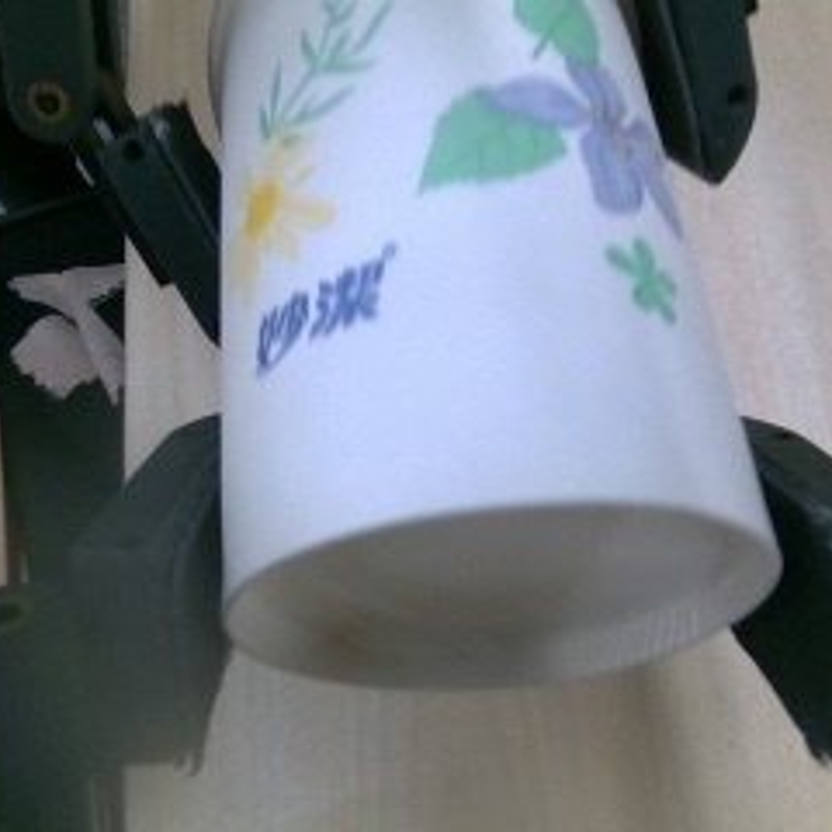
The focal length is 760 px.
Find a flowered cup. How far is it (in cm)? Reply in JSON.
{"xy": [497, 528], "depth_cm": 5.8}
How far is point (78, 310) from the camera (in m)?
0.314
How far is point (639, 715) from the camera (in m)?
0.139
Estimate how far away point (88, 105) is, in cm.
9.6
